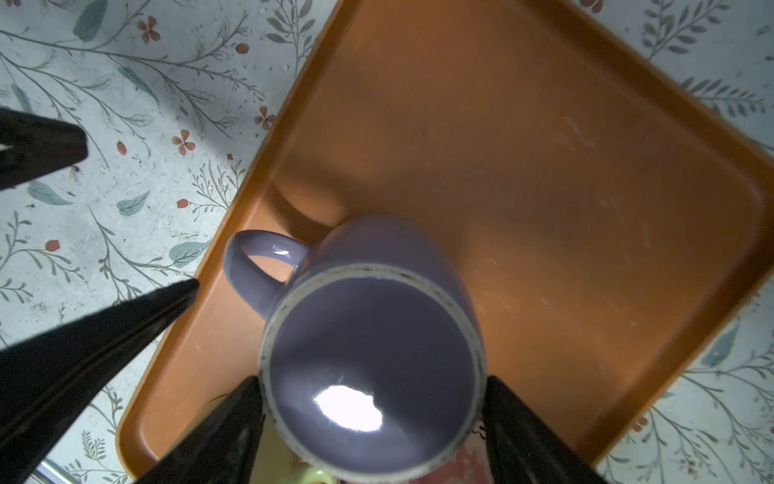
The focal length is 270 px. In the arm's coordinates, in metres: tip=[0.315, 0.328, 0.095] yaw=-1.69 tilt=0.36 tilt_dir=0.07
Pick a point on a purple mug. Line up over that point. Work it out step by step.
Purple mug: at (372, 365)
Going straight down, the gripper lands at: (370, 390)
Gap right in the picture ≈ 0.001 m
Gap up in the picture ≈ 0.012 m
Picture right, in the arm's axes = (cos(yaw), sin(yaw)) = (cos(-1.69), sin(-1.69)) = (-0.119, -0.993)
Picture up, in the arm's axes = (-sin(yaw), cos(yaw)) = (0.993, -0.119)
Move = gap right · picture right + gap up · picture up = 0.001 · (-0.119, -0.993) + 0.012 · (0.993, -0.119) = (0.012, -0.002) m
Goal = tip + move = (0.315, 0.328) + (0.012, -0.002) = (0.327, 0.326) m
Length of the move = √(0.012² + (-0.002)²) = 0.012 m
Lined up already (within 0.02 m)? 0.012 < 0.02, so yes
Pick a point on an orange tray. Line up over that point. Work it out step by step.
Orange tray: at (479, 118)
Going straight down, the gripper lands at: (370, 390)
Gap right in the picture ≈ 0.057 m
Gap up in the picture ≈ 0.106 m
Picture right, in the arm's axes = (cos(yaw), sin(yaw)) = (cos(-1.69), sin(-1.69)) = (-0.119, -0.993)
Picture up, in the arm's axes = (-sin(yaw), cos(yaw)) = (0.993, -0.119)
Move = gap right · picture right + gap up · picture up = 0.057 · (-0.119, -0.993) + 0.106 · (0.993, -0.119) = (0.098, -0.069) m
Goal = tip + move = (0.315, 0.328) + (0.098, -0.069) = (0.413, 0.259) m
Length of the move = √(0.098² + (-0.069)²) = 0.120 m
Lined up already (within 0.02 m)? 0.120 ≥ 0.02, so no
